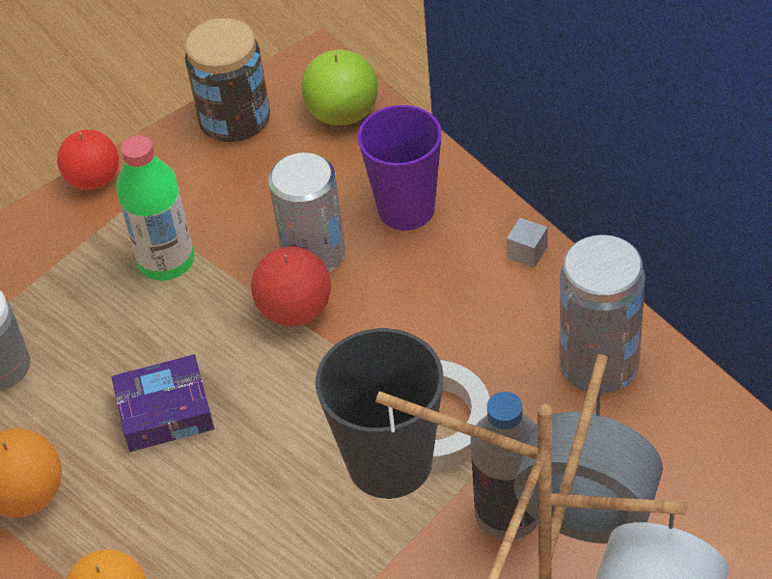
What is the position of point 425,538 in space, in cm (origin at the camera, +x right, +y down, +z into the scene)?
(3.5, 22.6, 156.7)

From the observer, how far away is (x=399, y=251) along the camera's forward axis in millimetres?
1788

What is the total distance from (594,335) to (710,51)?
31.6 cm

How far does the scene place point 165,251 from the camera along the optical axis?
1.751 metres

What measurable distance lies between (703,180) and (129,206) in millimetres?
596

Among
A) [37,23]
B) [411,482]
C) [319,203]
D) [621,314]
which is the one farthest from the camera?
[37,23]

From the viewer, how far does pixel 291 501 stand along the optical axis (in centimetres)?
160.2

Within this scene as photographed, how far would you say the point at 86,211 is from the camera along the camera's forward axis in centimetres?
185.5

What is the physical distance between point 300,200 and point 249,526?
32.0cm

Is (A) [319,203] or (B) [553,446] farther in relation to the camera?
(A) [319,203]

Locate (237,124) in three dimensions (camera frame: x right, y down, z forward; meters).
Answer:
(-0.161, -0.179, 1.878)

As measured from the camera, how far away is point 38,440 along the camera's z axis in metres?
1.585

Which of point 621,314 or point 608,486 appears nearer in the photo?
point 608,486

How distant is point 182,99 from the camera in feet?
10.629

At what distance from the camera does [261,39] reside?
3.332 meters

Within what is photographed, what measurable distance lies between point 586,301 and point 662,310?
503 mm

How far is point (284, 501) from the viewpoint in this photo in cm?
160.3
